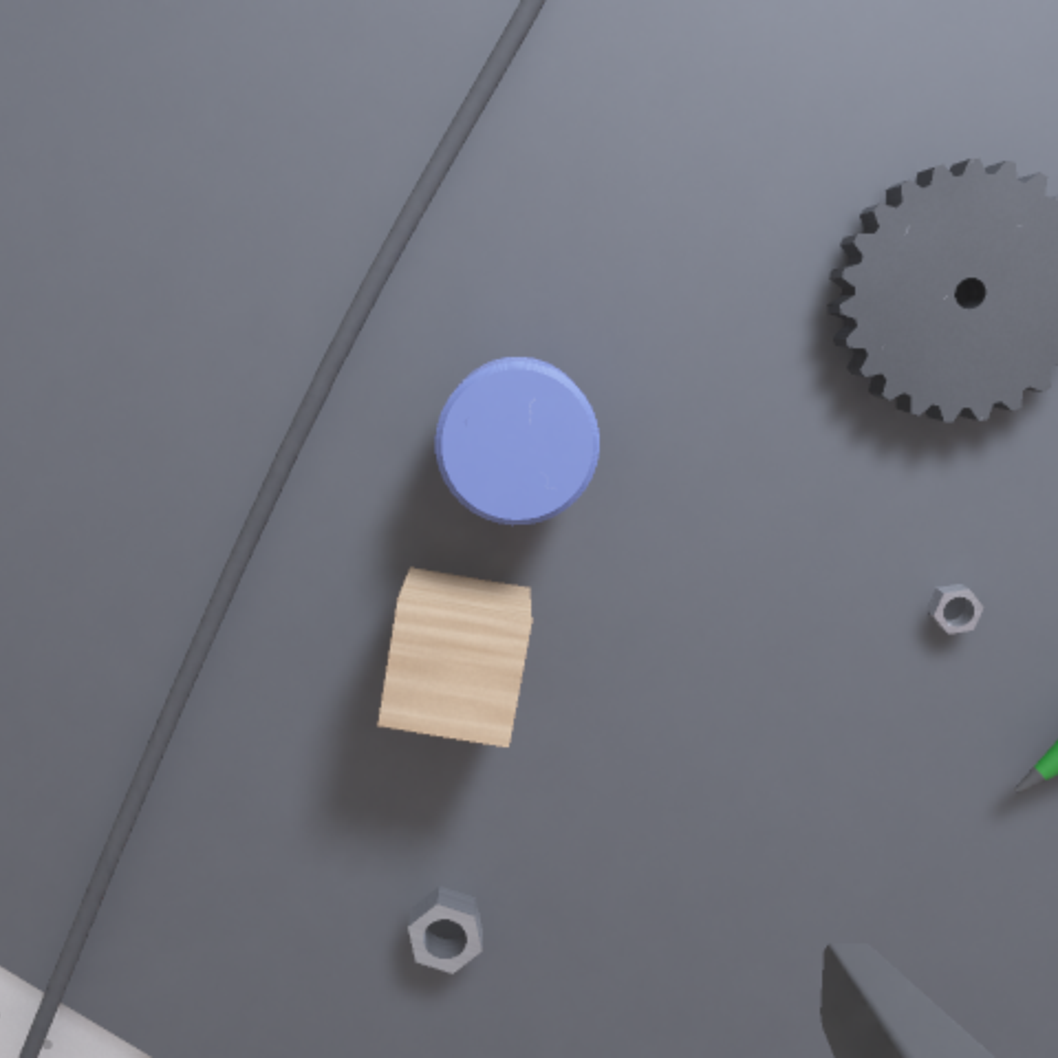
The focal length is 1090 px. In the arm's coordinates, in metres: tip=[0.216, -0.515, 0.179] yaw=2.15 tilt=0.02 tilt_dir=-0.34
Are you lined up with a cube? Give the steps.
Cube: pixel (457, 657)
Going straight down, the gripper lands at: (456, 643)
Error right in the image: about 0.001 m
Error up in the image: about -0.003 m
Image right, in the arm's axes = (cos(yaw), sin(yaw)) = (cos(2.15), sin(2.15)) = (-0.547, 0.837)
Image up, in the arm's axes = (-sin(yaw), cos(yaw)) = (-0.837, -0.547)
Move = error right * image right + error up * image up = 0.001 * (-0.547, 0.837) + (-0.003) * (-0.837, -0.547) = (0.002, 0.002) m
New position = tip + move = (0.216, -0.515) + (0.002, 0.002) = (0.218, -0.513) m
Distance to move = sqrt(0.002^2 + 0.002^2) = 0.003 m
Lined up (within 0.02 m)? 0.003 < 0.02, so yes
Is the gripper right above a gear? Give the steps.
Gear: pixel (1001, 278)
Going straight down, the gripper lands at: (456, 643)
Error right in the image: about 0.113 m
Error up in the image: about 0.073 m
Image right, in the arm's axes = (cos(yaw), sin(yaw)) = (cos(2.15), sin(2.15)) = (-0.547, 0.837)
Image up, in the arm's axes = (-sin(yaw), cos(yaw)) = (-0.837, -0.547)
Move = error right * image right + error up * image up = 0.113 * (-0.547, 0.837) + 0.073 * (-0.837, -0.547) = (-0.123, 0.055) m
New position = tip + move = (0.216, -0.515) + (-0.123, 0.055) = (0.093, -0.460) m
Distance to move = sqrt((-0.123)^2 + 0.055^2) = 0.135 m
Lined up (within 0.02 m)? 0.135 >= 0.02, so no
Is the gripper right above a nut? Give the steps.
Nut: pixel (437, 946)
Going straight down, the gripper lands at: (456, 643)
Error right in the image: about -0.006 m
Error up in the image: about -0.084 m
Image right, in the arm's axes = (cos(yaw), sin(yaw)) = (cos(2.15), sin(2.15)) = (-0.547, 0.837)
Image up, in the arm's axes = (-sin(yaw), cos(yaw)) = (-0.837, -0.547)
Move = error right * image right + error up * image up = -0.006 * (-0.547, 0.837) + (-0.084) * (-0.837, -0.547) = (0.074, 0.041) m
New position = tip + move = (0.216, -0.515) + (0.074, 0.041) = (0.290, -0.474) m
Distance to move = sqrt(0.074^2 + 0.041^2) = 0.085 m
Lined up (within 0.02 m)? 0.085 >= 0.02, so no
